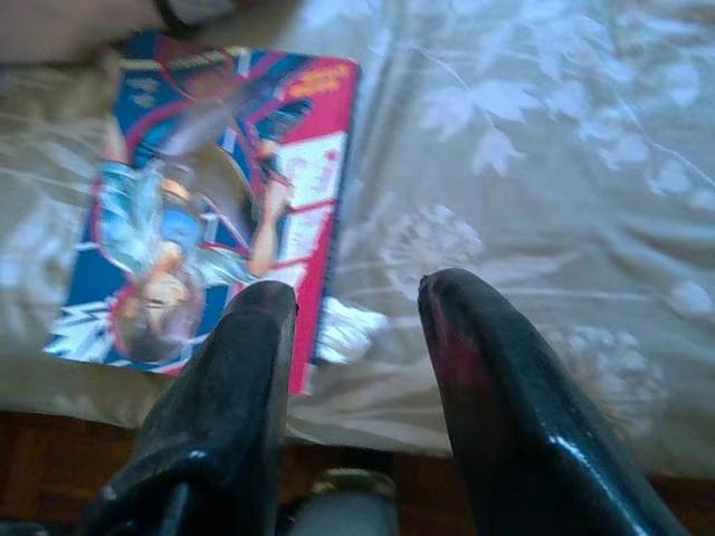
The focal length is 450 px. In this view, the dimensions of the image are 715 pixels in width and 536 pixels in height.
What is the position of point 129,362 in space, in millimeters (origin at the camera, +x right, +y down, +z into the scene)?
(-128, 56, 255)

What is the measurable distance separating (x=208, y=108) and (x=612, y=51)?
26.2 cm

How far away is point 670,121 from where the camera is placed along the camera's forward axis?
276mm

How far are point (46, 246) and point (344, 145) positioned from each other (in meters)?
0.195

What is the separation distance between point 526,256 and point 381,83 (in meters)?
0.142

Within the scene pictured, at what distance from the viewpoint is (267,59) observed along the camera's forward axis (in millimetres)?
287

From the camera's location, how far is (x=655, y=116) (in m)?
0.277

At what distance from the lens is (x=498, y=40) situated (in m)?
0.292

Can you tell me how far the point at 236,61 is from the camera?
287 millimetres

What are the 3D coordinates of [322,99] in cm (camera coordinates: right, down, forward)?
(-2.0, -10.2, 28.0)

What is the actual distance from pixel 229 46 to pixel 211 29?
18 mm

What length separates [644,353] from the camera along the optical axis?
0.830 ft

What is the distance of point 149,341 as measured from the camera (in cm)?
25.6

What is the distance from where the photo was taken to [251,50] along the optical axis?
0.288 m

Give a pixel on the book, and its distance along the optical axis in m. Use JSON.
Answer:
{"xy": [213, 213], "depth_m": 0.268}
